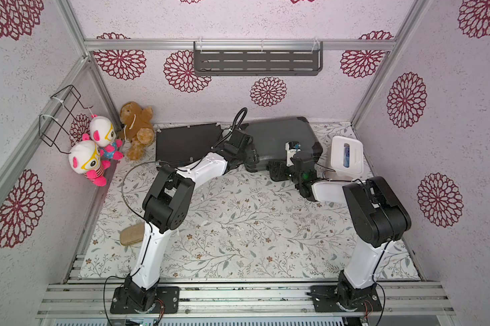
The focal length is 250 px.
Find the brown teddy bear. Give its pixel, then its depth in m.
(137, 120), 1.118 m
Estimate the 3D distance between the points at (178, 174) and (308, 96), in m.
0.828
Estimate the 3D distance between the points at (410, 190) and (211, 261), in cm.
77.3
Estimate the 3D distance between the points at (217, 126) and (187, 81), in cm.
23.8
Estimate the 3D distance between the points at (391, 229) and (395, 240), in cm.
7.7
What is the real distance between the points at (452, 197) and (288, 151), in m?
0.501
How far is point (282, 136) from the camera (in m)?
1.066
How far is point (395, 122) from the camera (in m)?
1.001
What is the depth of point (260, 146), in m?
1.033
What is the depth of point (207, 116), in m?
1.263
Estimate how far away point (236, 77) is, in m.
1.084
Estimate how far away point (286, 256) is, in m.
0.842
